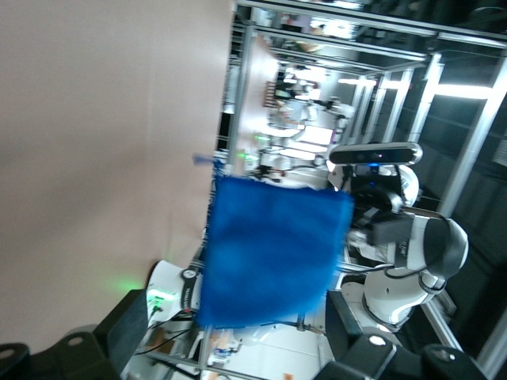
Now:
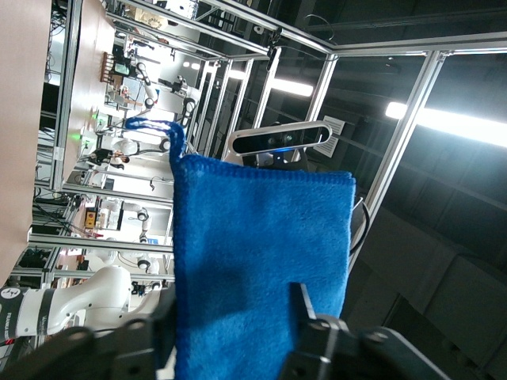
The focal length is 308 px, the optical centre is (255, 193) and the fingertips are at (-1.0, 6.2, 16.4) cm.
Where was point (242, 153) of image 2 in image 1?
[339, 164]
